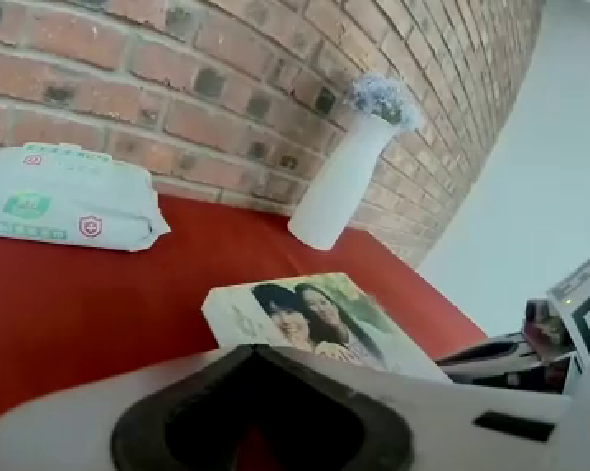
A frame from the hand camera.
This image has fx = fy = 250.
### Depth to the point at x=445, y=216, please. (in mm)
1261

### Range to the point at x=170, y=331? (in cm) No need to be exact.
16

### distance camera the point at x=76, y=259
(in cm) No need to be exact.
15

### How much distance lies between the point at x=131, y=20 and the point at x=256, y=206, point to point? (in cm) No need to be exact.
34

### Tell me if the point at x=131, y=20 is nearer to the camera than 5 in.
no

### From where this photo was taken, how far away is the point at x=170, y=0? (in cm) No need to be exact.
19

